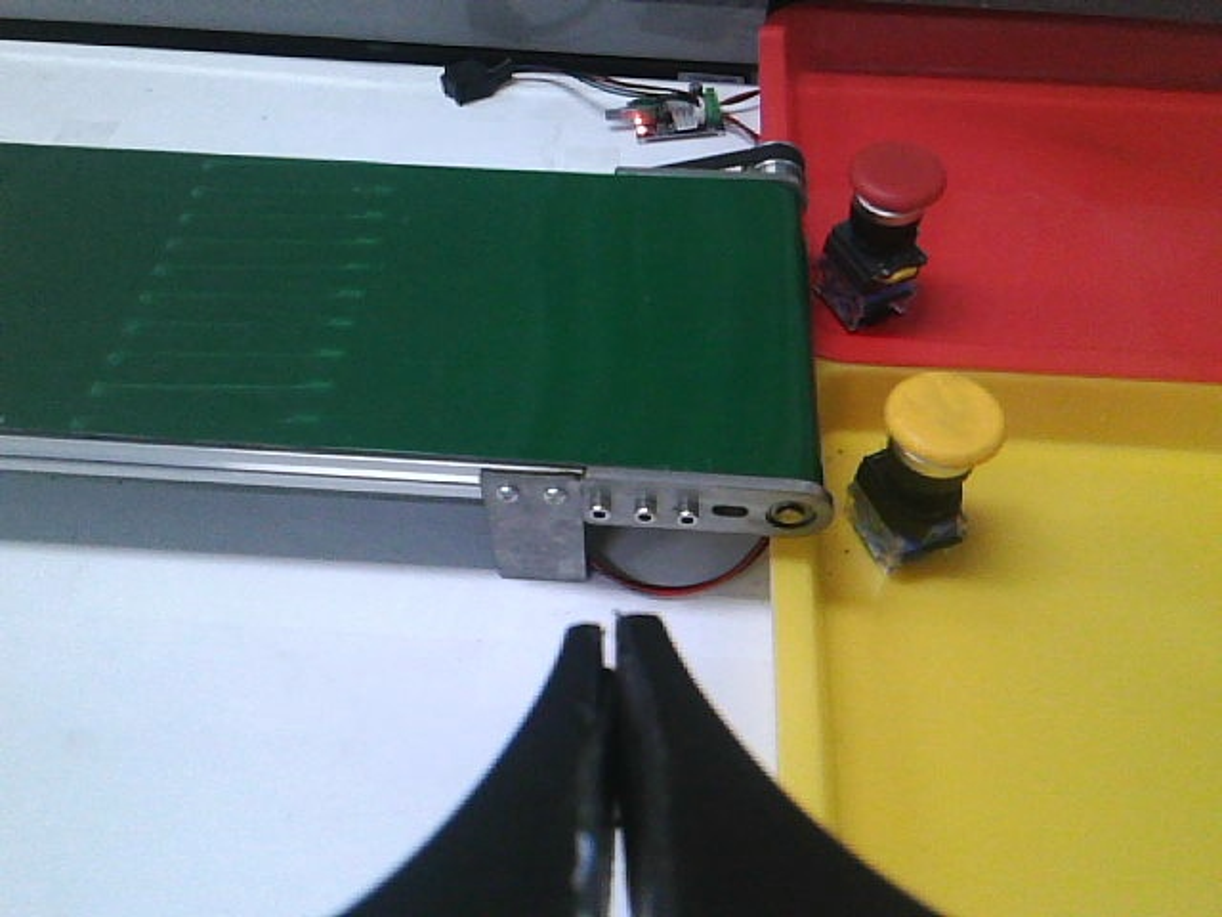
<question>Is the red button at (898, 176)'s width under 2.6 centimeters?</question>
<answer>No.</answer>
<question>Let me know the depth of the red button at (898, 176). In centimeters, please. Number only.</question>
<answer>37.5</answer>
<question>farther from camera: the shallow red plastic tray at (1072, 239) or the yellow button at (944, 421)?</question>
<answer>shallow red plastic tray</answer>
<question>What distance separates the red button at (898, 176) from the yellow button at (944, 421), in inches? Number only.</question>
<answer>4.8</answer>
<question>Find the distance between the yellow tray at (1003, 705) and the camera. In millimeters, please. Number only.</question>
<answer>326</answer>
